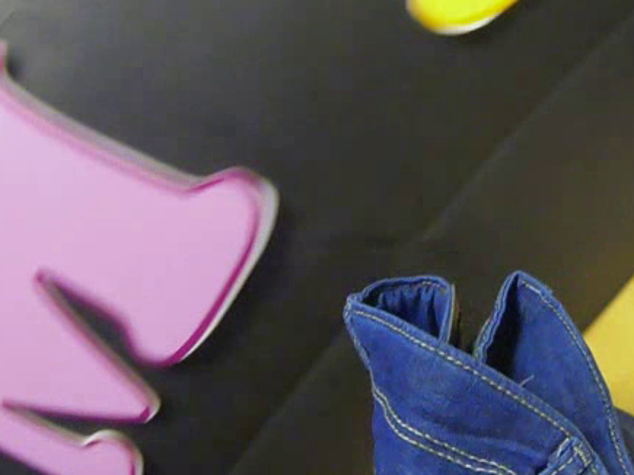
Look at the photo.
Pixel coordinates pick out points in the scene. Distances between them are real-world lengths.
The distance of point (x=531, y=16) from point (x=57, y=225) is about 15 inches.
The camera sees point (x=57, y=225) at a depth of 12 inches.
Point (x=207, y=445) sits 15 inches from the camera.
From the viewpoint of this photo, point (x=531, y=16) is 12 inches away.
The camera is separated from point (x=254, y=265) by 13 inches.
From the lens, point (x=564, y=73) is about 12 inches away.
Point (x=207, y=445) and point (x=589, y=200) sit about 16 inches from each other.
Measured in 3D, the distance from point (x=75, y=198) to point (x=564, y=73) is 15 inches.
